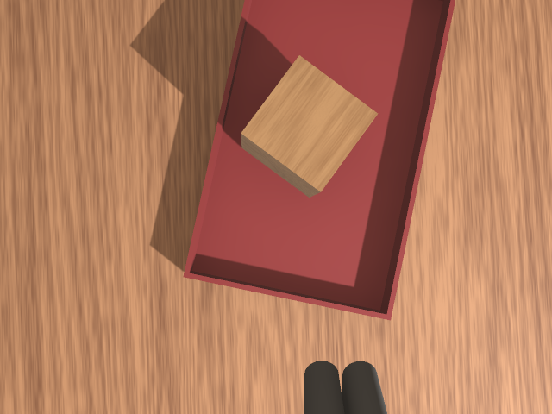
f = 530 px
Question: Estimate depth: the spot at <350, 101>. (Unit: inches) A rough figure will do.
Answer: Looks like 12 in.

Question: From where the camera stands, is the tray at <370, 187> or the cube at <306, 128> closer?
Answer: The cube is closer to the camera.

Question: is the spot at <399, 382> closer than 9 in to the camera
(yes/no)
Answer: No

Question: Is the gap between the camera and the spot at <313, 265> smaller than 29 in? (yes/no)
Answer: Yes

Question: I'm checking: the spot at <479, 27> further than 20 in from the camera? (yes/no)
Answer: No

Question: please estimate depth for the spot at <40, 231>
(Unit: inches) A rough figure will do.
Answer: 13 in.

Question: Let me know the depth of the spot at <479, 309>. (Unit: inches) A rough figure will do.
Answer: Around 14 in.

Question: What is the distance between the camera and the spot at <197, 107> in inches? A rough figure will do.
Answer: 14 in or so.

